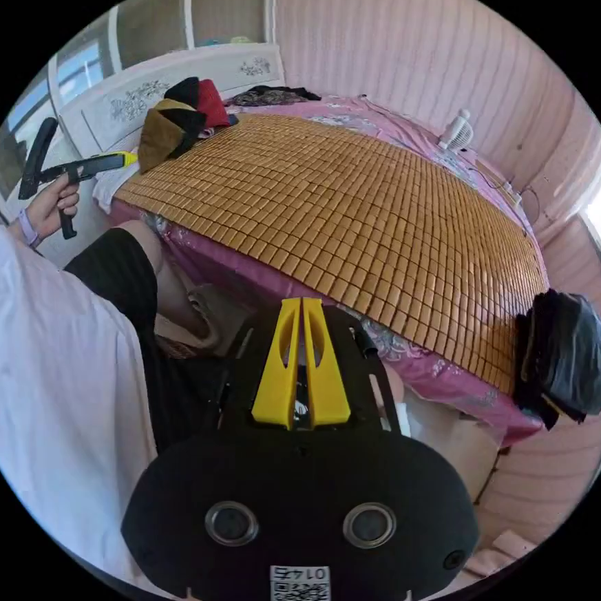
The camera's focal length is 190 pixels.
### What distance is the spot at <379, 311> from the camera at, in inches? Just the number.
12.0

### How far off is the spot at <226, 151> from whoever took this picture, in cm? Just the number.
50.6

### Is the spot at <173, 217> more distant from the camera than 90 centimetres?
No

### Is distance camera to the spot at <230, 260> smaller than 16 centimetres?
No

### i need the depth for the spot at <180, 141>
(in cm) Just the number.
46.8

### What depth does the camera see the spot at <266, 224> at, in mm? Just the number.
366

